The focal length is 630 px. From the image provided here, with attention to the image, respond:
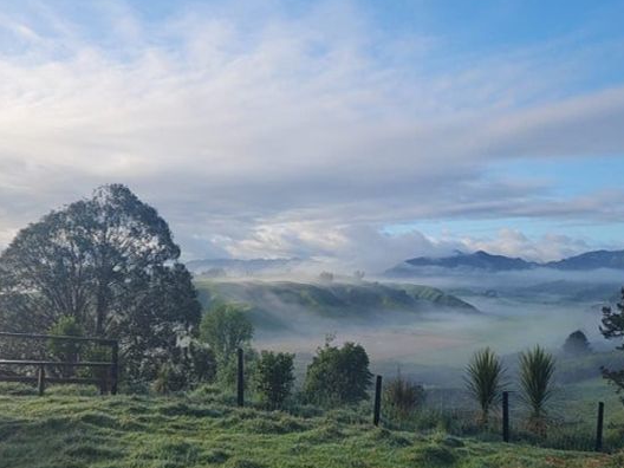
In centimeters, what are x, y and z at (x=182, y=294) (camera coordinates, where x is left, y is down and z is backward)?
(559, 263, -2669)

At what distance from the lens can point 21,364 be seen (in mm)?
13878

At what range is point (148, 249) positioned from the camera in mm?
26846

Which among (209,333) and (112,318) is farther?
(209,333)

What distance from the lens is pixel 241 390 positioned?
45.9 feet

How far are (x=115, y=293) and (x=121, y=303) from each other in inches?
18.9

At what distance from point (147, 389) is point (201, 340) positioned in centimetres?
1805

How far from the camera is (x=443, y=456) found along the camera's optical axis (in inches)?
377

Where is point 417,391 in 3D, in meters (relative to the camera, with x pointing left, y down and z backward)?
(-2.73, 4.10, -16.29)

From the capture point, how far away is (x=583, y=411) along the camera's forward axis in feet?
86.1

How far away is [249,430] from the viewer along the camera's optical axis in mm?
11037

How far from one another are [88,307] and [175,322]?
12.1ft

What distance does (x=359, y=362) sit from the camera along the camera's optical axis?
2531 cm

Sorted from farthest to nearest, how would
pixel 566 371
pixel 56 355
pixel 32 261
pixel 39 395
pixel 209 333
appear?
pixel 566 371 → pixel 209 333 → pixel 32 261 → pixel 56 355 → pixel 39 395

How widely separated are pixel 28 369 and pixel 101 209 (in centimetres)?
726

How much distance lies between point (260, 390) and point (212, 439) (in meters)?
5.19

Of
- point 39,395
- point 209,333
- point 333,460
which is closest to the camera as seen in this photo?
point 333,460

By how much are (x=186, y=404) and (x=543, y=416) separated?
878cm

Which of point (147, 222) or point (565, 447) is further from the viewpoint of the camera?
point (147, 222)

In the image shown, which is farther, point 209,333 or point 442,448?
point 209,333

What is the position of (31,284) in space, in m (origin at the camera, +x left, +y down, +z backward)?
(11.60, 2.08, -25.31)

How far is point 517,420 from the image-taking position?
16164mm

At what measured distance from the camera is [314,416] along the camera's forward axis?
13.4 meters
